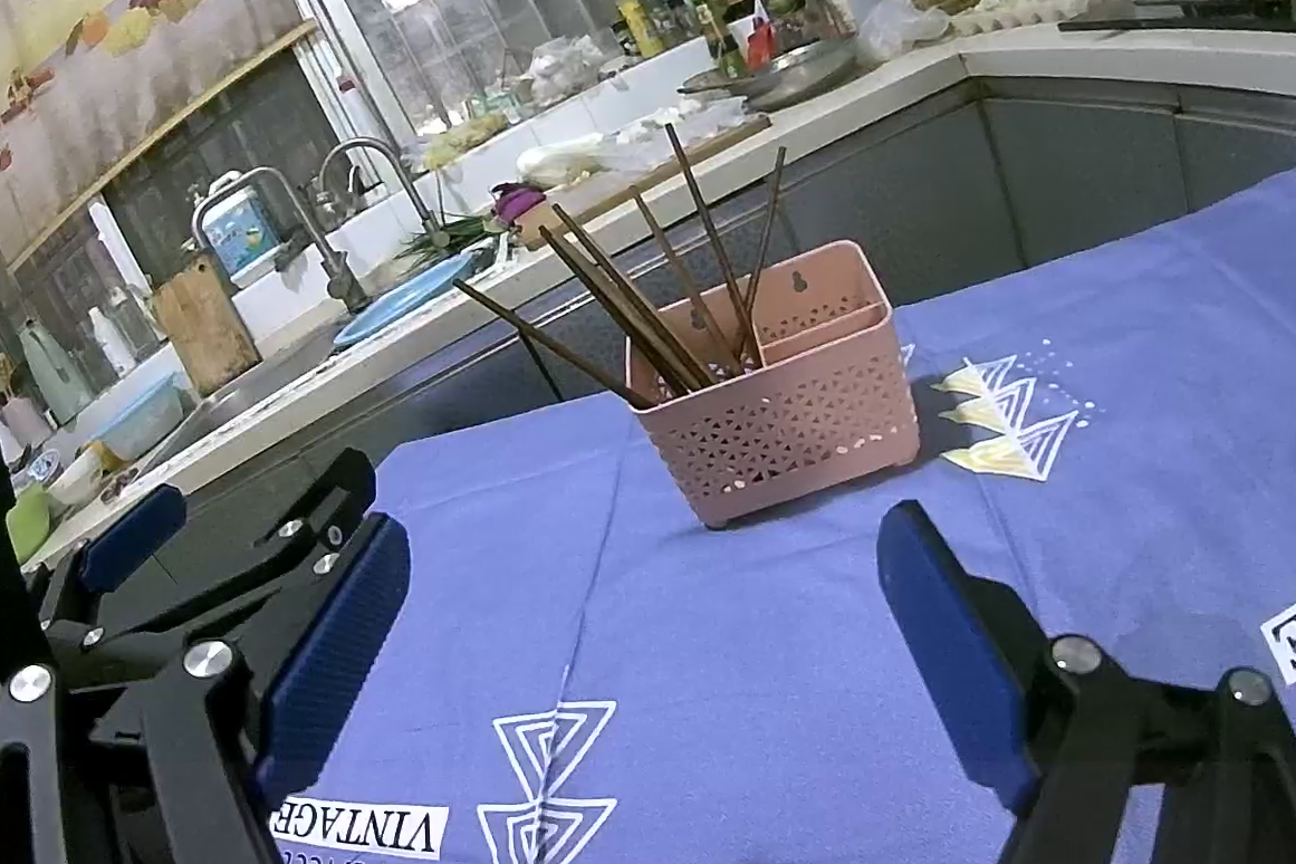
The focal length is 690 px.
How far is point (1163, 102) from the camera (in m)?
0.56
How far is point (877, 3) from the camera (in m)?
1.08
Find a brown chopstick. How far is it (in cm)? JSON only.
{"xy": [627, 393], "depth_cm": 41.0}
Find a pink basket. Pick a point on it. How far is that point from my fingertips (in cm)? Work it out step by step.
Where the fingertips would meet: pixel (646, 530), depth: about 12.9 cm
Pink basket: pixel (826, 413), depth: about 39.2 cm
Forward = object depth - fingertip depth = 39.2 - 12.9 = 26.3 cm
Right of the fingertips: about 10.8 cm
Down from the fingertips: about 0.6 cm
Straight-line distance = sqrt(forward^2 + right^2 + down^2) = sqrt(26.3^2 + 10.8^2 + 0.6^2) = 28.4 cm
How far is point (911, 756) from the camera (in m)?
0.25
